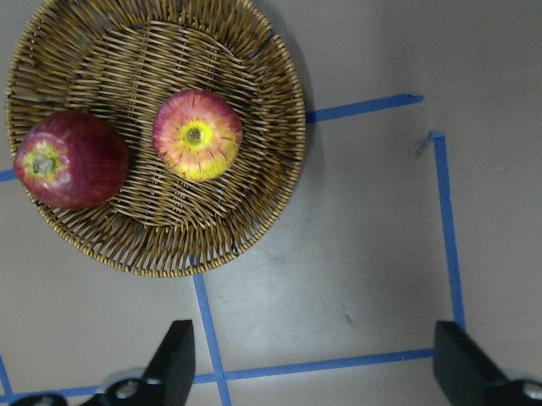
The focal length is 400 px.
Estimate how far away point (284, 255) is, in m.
0.38
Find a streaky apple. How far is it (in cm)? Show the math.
Pixel: (70, 162)
Edges: (36, 198), (108, 126)
Apparent size = √((108 − 36)² + (198 − 126)²) = 102 px
Physical size ≈ 7.7 cm
Depth = focal length × physical size / apparent size = 400 × 7.7 / 102 = 30.2 cm
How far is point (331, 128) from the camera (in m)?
0.35
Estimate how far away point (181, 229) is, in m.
0.37
